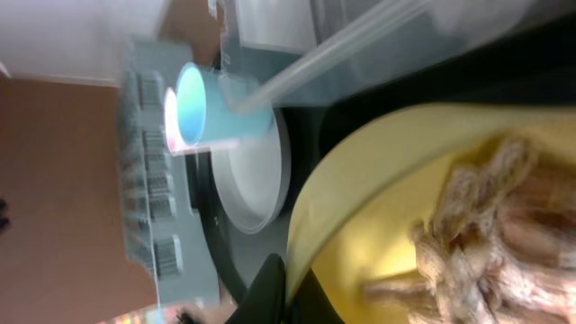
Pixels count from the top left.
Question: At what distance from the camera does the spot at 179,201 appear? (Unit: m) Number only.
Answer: 0.506

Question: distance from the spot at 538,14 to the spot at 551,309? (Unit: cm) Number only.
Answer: 12.5

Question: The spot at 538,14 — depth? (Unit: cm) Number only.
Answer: 13.3

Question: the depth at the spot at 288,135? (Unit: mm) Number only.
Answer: 300

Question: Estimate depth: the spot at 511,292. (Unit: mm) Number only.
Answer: 111

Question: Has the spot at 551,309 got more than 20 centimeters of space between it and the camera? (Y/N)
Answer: N

